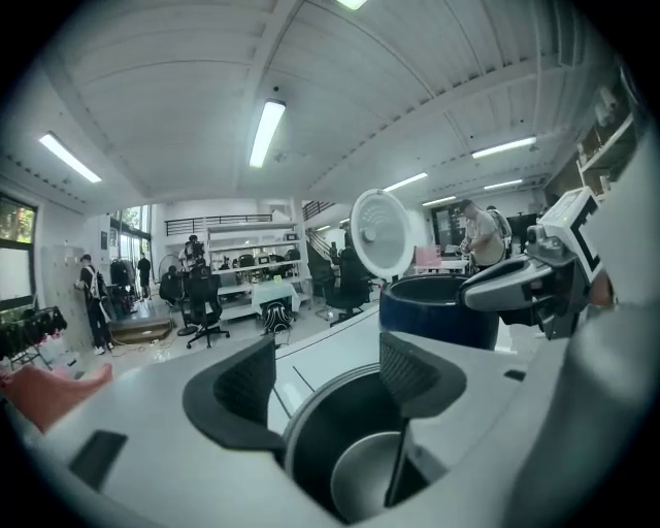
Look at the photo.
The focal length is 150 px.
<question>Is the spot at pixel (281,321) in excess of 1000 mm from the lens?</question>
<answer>Yes.</answer>
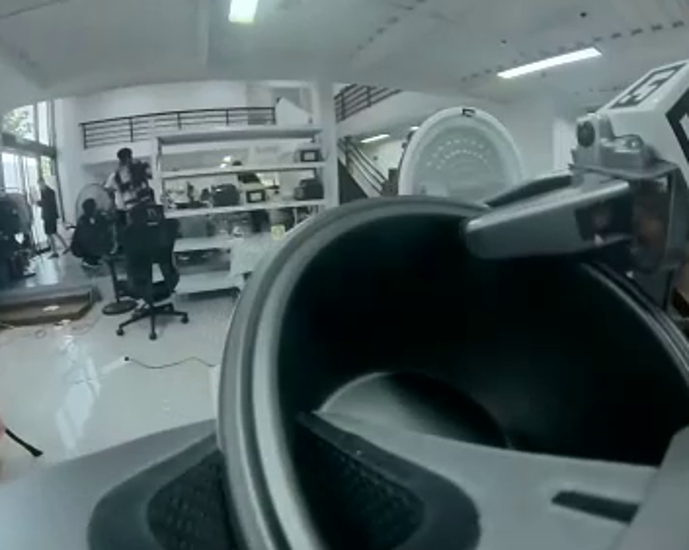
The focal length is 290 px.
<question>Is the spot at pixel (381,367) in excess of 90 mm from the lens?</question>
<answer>Yes.</answer>
